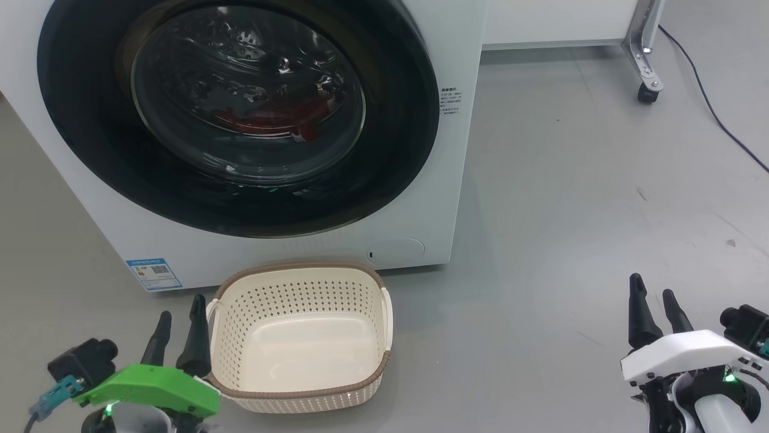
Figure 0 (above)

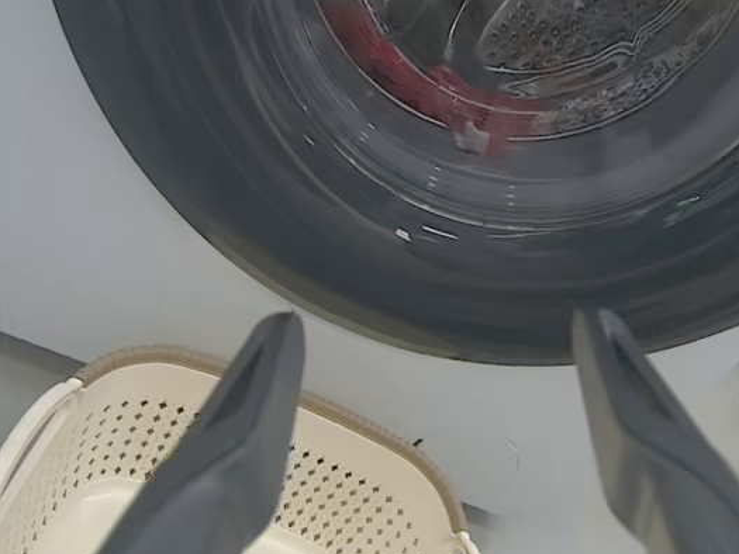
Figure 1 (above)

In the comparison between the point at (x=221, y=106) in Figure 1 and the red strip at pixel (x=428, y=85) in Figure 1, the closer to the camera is the point at (x=221, y=106) in Figure 1.
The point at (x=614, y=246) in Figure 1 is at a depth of 38.2 centimetres.
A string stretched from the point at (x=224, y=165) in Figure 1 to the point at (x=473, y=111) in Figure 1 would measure 16.2 centimetres.
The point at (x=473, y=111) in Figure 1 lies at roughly 42.5 centimetres from the camera.
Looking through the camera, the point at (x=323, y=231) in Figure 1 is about 37.8 centimetres away.
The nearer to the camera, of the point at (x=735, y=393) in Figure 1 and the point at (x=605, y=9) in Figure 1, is the point at (x=605, y=9) in Figure 1.
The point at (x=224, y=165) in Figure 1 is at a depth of 35.8 centimetres.
